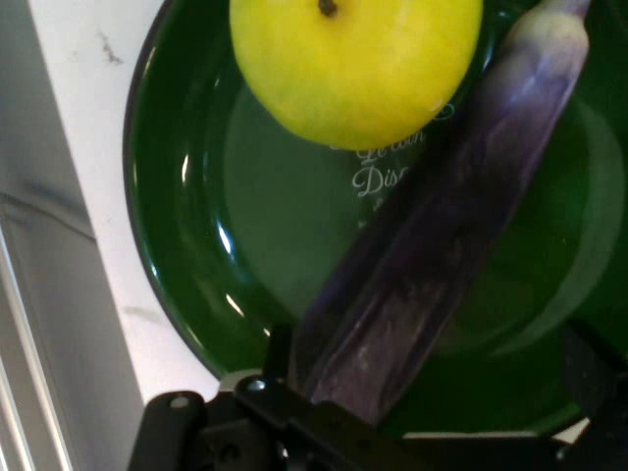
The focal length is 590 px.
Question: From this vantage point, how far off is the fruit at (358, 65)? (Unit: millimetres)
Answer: 177 mm.

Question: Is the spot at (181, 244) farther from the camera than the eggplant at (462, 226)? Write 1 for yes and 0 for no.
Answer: 1

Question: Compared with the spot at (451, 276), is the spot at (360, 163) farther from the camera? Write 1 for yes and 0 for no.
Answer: 1

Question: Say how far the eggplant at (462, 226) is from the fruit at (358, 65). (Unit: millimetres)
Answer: 71 mm.

